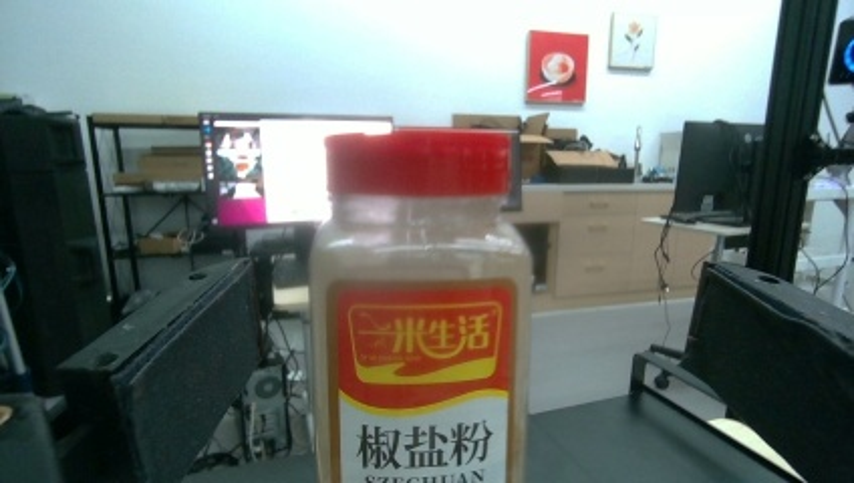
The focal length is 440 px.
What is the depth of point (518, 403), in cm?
13.5
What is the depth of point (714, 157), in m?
1.72
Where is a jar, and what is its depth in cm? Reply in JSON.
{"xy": [421, 258], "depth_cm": 11.8}
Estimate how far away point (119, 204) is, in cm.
267.9
